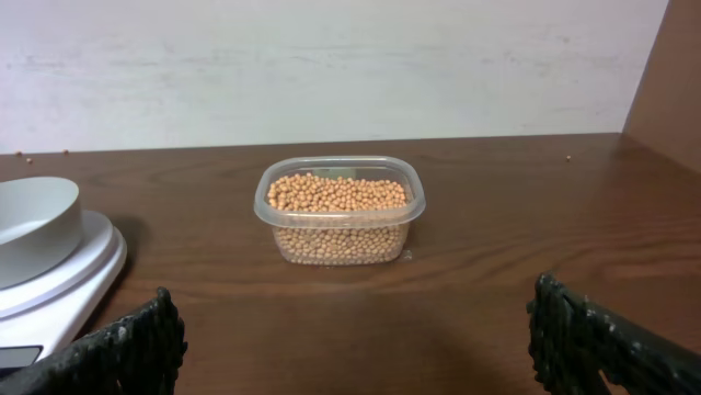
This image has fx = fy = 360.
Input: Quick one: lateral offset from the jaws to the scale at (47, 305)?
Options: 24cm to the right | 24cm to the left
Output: 24cm to the left
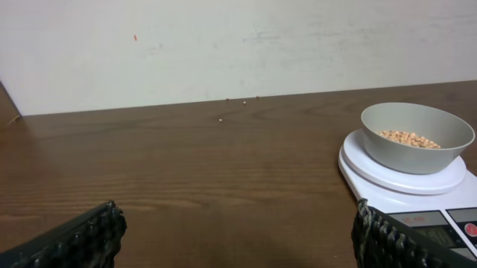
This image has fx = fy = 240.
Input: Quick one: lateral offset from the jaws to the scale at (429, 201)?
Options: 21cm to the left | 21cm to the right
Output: 21cm to the right
